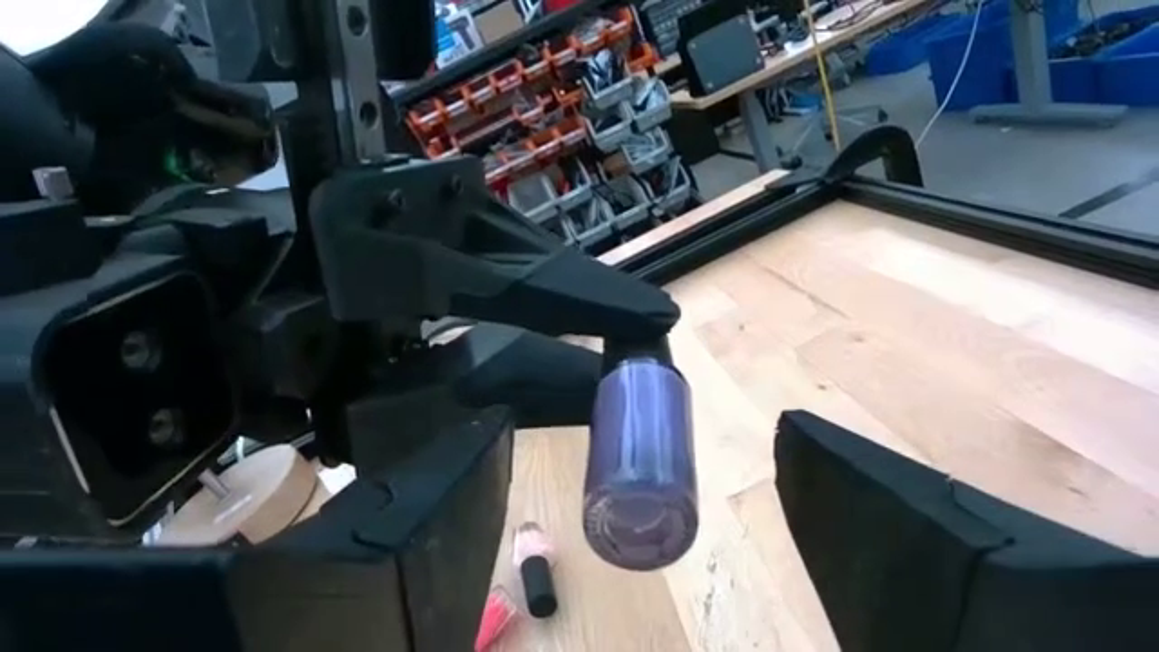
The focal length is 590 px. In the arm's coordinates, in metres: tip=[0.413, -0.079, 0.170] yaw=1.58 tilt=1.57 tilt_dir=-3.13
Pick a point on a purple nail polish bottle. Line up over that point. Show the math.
Purple nail polish bottle: pixel (641, 460)
Where the gripper would land: (638, 429)
Error right in the picture ≈ 0.002 m
Error up in the picture ≈ -0.023 m
Picture right, in the arm's axes = (cos(yaw), sin(yaw)) = (cos(1.58), sin(1.58)) = (-0.009, 1.000)
Picture up, in the arm's axes = (-sin(yaw), cos(yaw)) = (-1.000, -0.009)
Move = error right · picture right + error up · picture up = 0.002 · (-0.009, 1.000) + (-0.023) · (-1.000, -0.009) = (0.023, 0.002) m
Target = tip + move = (0.413, -0.079) + (0.023, 0.002) = (0.436, -0.077) m
Length of the move = √(0.023² + 0.002²) = 0.023 m
Lined up before the move (within 0.02 m)? 0.023 ≥ 0.02, so no
